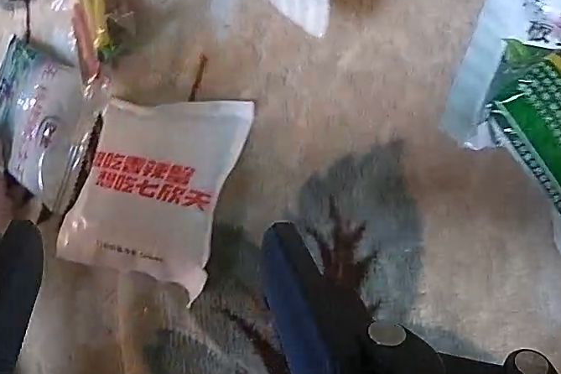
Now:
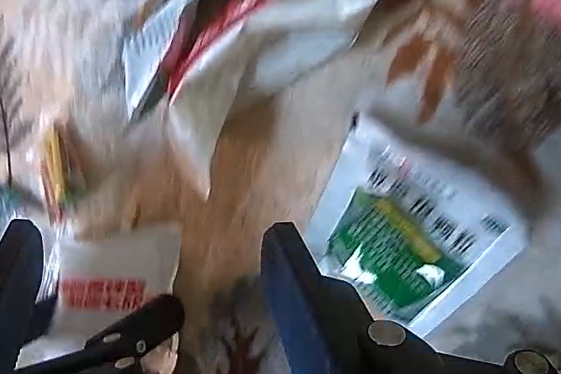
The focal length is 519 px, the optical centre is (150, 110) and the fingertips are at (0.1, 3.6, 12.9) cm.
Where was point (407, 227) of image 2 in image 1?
out of view
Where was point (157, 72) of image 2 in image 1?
out of view
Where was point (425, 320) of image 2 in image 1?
out of view
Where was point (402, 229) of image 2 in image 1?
out of view
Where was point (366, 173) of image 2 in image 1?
[524, 23]
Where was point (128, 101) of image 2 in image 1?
out of view
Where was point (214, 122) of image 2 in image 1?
out of view
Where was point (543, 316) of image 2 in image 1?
out of view
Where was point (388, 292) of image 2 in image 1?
[560, 174]
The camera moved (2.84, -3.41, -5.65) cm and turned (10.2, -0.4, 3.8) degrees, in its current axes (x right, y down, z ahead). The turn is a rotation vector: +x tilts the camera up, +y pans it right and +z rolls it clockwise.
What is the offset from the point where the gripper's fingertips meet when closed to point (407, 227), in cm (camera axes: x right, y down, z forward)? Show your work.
Match in image 1: out of view, so can't triangulate
Depth by eye ≈ 15.9 cm
Right of the camera ≈ 8.8 cm
Down from the camera ≈ 4.0 cm
From the fingertips = (right, down, depth) − fingertips = (8.8, 4.0, 15.9) − (0.1, 3.6, 12.9) = (8.7, 0.4, 3.0) cm
Is that point where the fingertips would close? no
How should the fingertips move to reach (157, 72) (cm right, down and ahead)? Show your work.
Match in image 1: out of view, so can't triangulate
Depth by eye ≈ 23.2 cm
Right of the camera = (x − centre x) × depth ÷ focal length = (157 − 150) × 23.2 ÷ 519 = 0.3 cm
Down from the camera = (y − centre y) × depth ÷ focal length = (72 − 110) × 23.2 ÷ 519 = -1.7 cm
From the fingertips = (right, down, depth) − fingertips = (0.3, -1.7, 23.2) − (0.1, 3.6, 12.9) = (0.2, -5.3, 10.3) cm
Is that point where the fingertips would close? no
